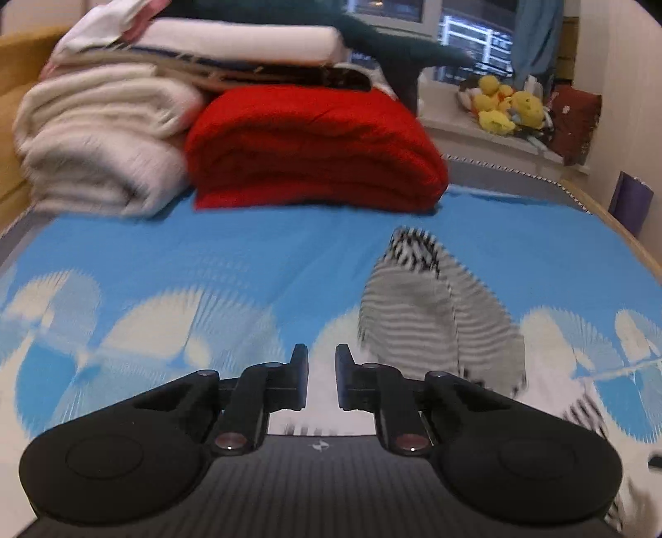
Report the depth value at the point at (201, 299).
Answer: It's roughly 0.439 m from the lens.
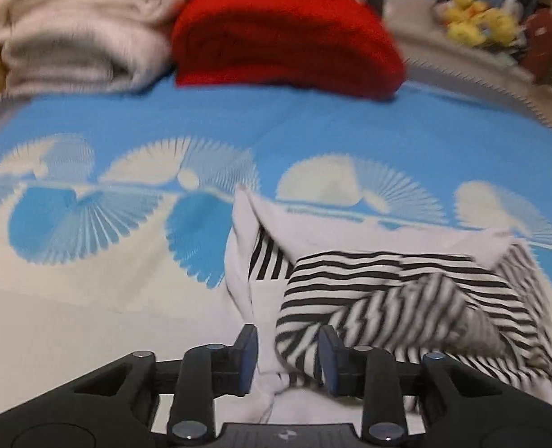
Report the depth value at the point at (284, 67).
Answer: It's roughly 0.733 m from the lens.
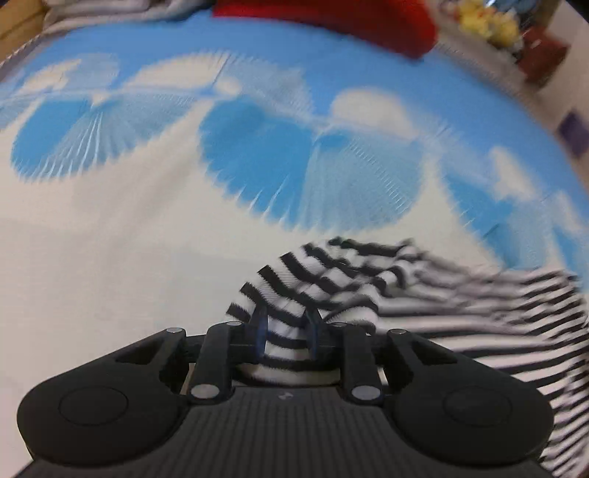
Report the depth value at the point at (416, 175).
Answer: It's roughly 0.252 m from the lens.
